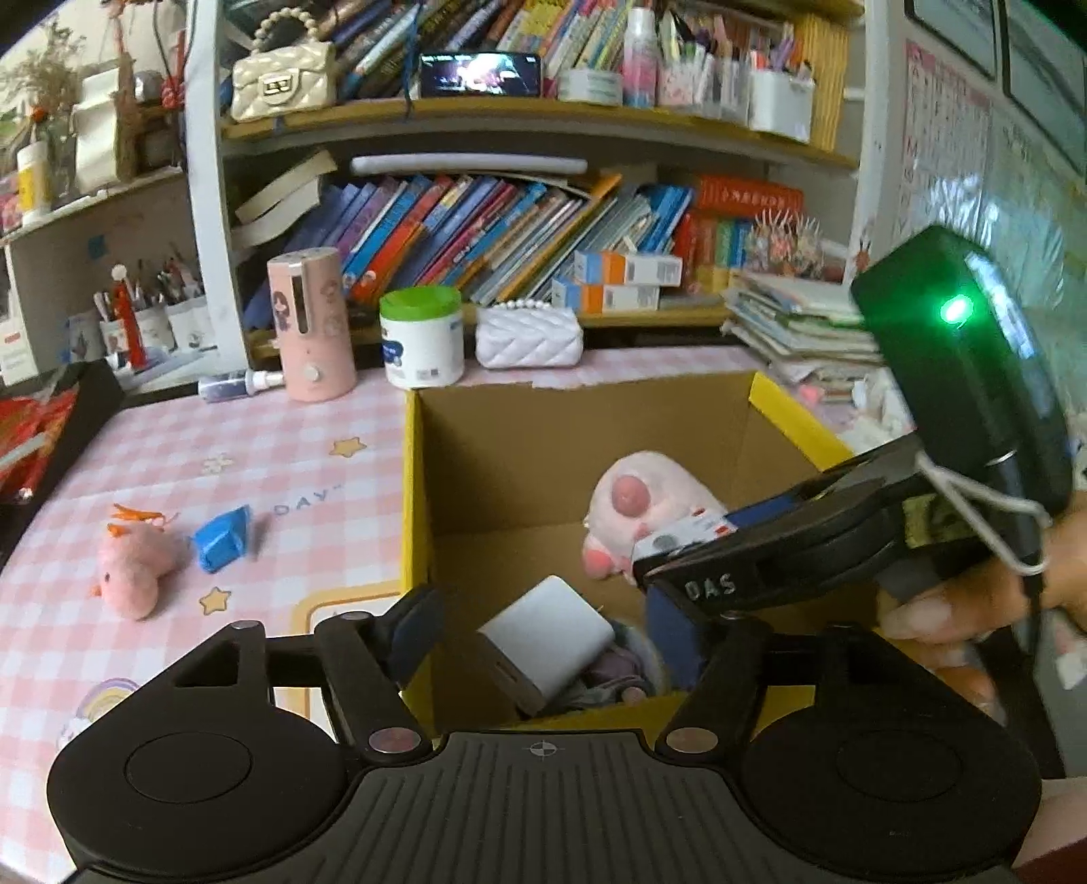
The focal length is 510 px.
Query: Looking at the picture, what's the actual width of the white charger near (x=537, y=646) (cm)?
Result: 5.4
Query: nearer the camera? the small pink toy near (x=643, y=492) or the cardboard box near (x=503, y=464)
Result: small pink toy
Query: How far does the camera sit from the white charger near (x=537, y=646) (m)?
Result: 0.201
